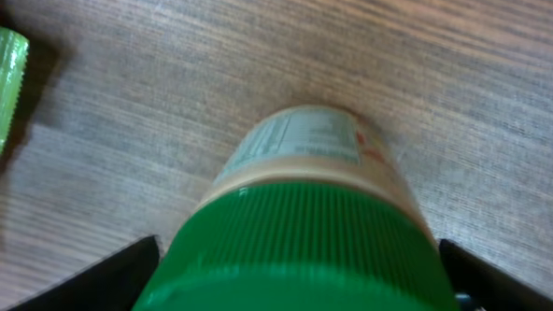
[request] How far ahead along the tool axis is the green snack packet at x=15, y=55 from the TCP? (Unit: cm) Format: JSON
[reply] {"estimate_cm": 3.7}
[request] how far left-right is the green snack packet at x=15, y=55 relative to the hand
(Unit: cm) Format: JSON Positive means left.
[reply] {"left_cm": 10.0}
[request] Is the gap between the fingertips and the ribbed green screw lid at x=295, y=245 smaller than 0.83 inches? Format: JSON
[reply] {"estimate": false}
